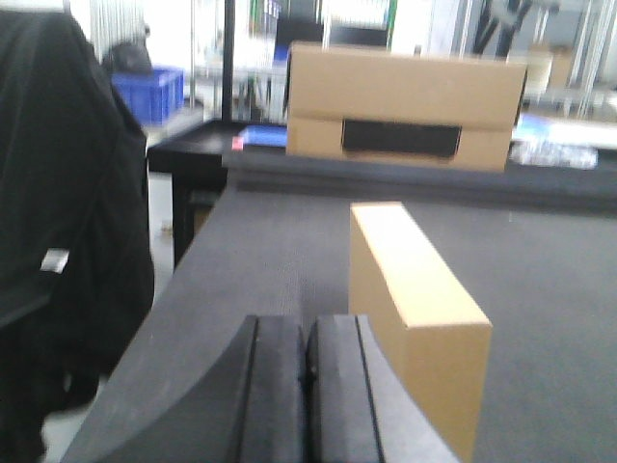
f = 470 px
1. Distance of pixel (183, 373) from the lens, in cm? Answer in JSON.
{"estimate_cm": 45.5}
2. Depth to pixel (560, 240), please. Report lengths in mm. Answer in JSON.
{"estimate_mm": 851}
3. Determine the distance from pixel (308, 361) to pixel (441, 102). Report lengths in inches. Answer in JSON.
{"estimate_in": 37.2}
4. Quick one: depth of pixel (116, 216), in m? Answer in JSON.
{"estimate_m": 0.869}
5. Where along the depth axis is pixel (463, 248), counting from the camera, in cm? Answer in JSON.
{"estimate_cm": 78.5}
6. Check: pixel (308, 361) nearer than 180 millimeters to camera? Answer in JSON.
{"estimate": true}
